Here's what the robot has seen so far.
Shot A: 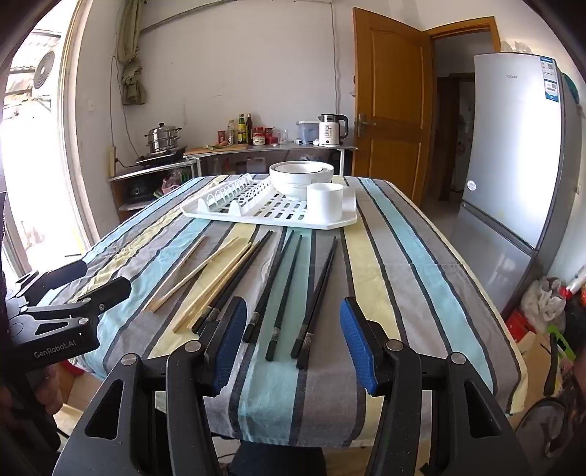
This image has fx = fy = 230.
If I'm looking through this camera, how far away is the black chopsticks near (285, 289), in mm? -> 270 mm.
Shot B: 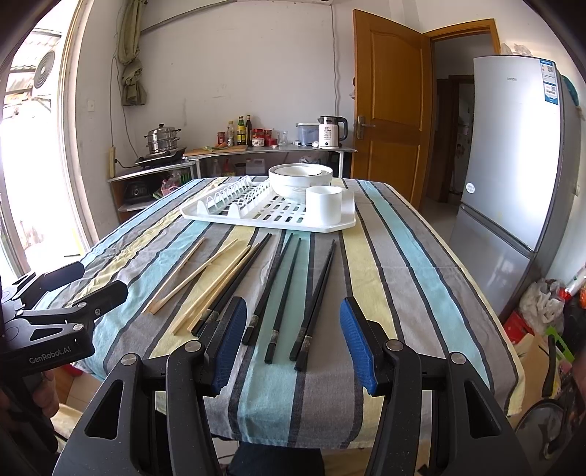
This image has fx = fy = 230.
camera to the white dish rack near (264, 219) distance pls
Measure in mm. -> 449 mm.
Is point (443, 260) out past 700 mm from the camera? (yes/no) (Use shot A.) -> No.
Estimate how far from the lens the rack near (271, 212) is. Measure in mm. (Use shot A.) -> 465 mm.
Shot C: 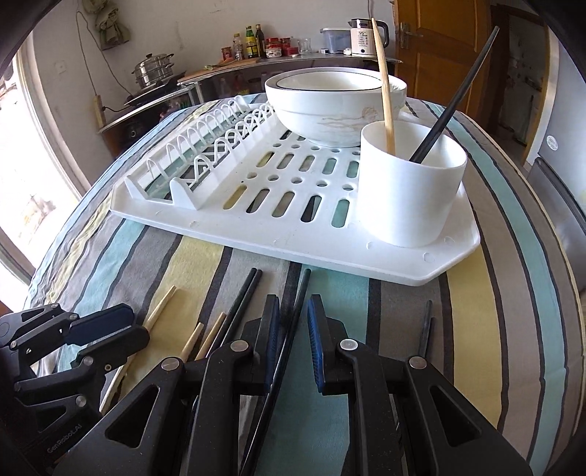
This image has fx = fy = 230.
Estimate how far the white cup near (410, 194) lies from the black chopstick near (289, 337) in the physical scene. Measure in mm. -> 101 mm.
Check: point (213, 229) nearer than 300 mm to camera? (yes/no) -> Yes.
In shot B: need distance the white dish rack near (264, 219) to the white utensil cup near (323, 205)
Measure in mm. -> 126 mm.
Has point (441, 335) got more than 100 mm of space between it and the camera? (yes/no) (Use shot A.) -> Yes.
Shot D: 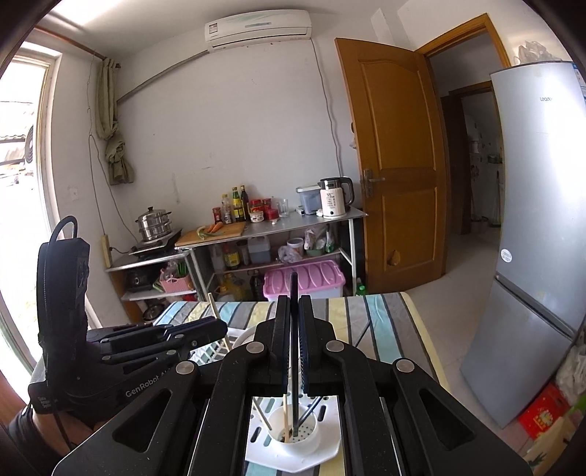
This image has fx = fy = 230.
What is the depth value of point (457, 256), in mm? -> 1987 mm.
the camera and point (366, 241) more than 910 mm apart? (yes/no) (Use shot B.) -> No.
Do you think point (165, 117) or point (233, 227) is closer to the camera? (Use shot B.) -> Point (233, 227).
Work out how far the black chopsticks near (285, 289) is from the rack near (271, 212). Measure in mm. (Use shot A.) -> 232 mm.
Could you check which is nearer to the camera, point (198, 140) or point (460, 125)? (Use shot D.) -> Point (198, 140).
